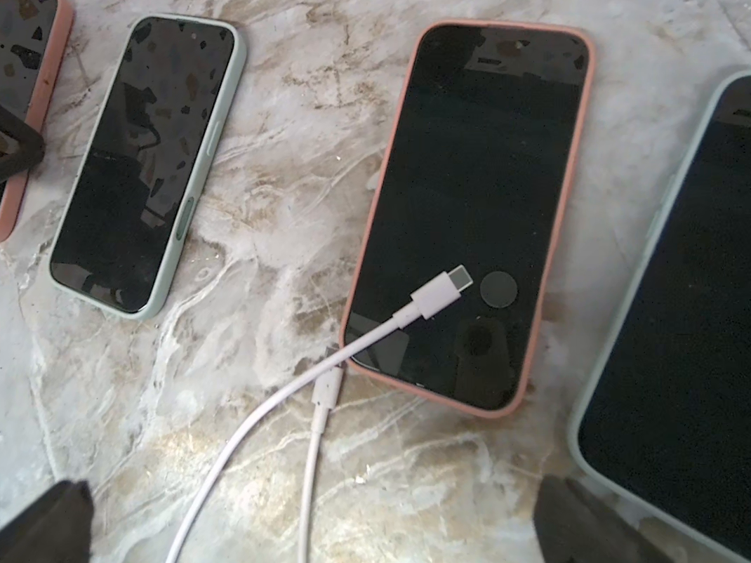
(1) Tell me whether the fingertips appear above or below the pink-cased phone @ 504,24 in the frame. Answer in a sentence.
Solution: In the frame, the fingertips are below the pink-cased phone @ 504,24.
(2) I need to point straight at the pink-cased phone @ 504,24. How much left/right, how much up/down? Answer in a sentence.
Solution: Adjust 7.7 cm to the right and 7.2 cm up.
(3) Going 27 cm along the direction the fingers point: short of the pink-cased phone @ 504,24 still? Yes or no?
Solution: No.
